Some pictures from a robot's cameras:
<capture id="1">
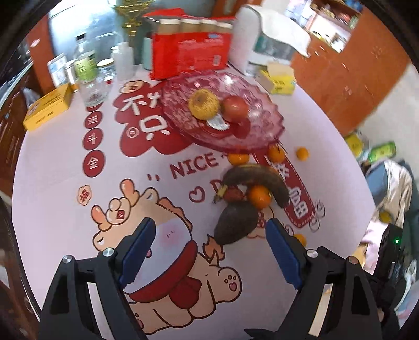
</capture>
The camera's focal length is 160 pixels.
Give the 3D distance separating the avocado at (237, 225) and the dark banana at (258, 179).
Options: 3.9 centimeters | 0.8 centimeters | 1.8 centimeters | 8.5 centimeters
8.5 centimeters
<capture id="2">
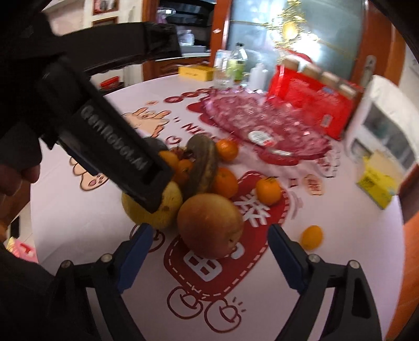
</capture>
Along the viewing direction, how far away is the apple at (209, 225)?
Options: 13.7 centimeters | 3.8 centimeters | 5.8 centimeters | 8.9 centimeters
13.7 centimeters
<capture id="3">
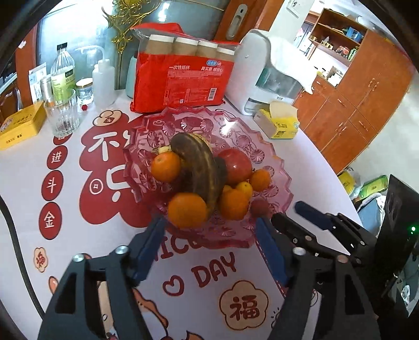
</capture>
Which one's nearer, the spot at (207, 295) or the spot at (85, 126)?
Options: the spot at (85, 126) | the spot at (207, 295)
the spot at (207, 295)
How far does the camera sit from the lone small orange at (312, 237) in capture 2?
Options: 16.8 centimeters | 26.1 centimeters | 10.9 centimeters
16.8 centimeters
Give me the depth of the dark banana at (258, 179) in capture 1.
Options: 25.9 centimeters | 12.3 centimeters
25.9 centimeters
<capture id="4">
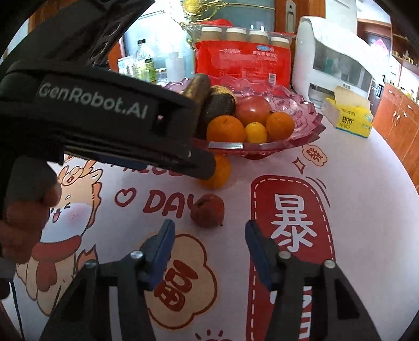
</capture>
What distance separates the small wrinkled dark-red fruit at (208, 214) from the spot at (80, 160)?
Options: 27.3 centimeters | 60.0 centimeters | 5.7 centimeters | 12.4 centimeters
27.3 centimeters
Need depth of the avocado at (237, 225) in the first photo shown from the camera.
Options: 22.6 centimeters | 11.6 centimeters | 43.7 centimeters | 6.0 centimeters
22.6 centimeters
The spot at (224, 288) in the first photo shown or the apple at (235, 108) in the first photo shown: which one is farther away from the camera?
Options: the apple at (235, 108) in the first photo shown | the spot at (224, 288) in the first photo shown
the apple at (235, 108) in the first photo shown
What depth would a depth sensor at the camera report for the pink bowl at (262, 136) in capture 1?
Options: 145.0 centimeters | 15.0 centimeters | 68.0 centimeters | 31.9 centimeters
31.9 centimeters
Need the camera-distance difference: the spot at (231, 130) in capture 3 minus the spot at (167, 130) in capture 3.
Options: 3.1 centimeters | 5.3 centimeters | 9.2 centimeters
5.3 centimeters
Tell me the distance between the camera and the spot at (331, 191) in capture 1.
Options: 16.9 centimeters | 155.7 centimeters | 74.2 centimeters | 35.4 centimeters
35.4 centimeters
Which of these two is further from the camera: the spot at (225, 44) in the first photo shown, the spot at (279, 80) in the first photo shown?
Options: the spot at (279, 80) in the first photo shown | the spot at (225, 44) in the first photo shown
the spot at (279, 80) in the first photo shown
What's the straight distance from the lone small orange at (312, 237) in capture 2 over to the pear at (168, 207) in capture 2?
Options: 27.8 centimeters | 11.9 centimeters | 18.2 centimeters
18.2 centimeters
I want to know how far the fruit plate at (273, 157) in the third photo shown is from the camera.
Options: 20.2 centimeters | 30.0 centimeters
30.0 centimeters
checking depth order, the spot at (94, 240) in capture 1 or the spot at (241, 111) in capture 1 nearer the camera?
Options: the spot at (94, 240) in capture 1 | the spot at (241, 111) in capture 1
the spot at (94, 240) in capture 1
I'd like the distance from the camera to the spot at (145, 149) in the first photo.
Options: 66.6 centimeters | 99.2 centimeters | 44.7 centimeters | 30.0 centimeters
30.0 centimeters
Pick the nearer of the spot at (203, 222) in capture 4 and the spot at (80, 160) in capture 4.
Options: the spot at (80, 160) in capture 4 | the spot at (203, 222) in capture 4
the spot at (203, 222) in capture 4
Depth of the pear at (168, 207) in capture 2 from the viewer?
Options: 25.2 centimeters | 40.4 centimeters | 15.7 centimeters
15.7 centimeters
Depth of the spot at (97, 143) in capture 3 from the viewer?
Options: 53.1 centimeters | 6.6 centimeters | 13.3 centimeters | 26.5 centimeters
26.5 centimeters
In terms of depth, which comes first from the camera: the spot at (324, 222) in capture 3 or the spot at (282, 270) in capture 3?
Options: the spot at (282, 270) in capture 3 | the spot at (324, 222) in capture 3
the spot at (282, 270) in capture 3
